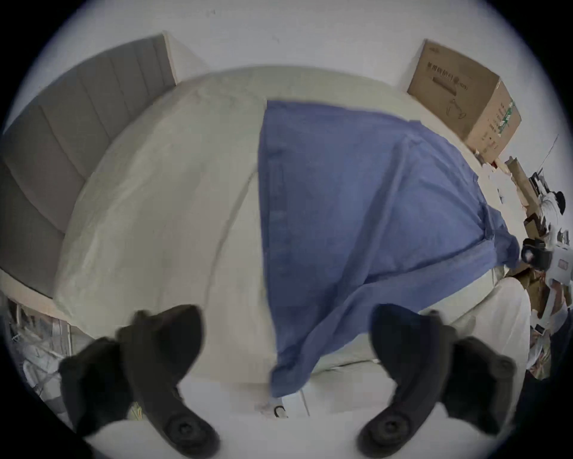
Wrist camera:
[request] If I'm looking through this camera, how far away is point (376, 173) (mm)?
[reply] 233 mm
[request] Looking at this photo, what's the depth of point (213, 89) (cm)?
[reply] 41.6 cm
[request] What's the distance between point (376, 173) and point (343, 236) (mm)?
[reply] 134 mm
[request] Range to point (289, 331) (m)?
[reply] 0.138 m
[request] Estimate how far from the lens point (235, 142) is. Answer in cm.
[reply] 25.3 cm
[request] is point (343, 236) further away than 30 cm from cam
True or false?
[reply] false
